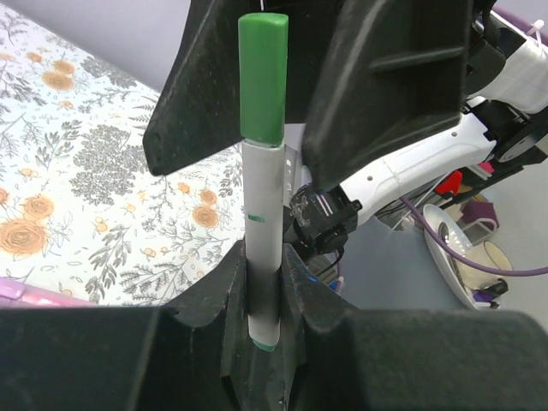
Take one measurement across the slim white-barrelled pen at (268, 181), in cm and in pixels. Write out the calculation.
Actual size ≈ 1.2 cm
Opposite edges: (243, 181), (283, 181)
Size in the image = 283 - 243 = 40 px
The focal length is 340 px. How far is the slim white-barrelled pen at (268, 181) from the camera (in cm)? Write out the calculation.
Depth = focal length · actual size / size in the image = 340 · 1.2 / 40 = 10.2 cm
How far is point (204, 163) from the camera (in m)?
0.558
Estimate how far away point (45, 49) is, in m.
0.528
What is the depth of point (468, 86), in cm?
22.9
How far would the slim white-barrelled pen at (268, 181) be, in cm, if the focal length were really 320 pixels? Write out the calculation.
Depth = focal length · actual size / size in the image = 320 · 1.2 / 40 = 9.6 cm
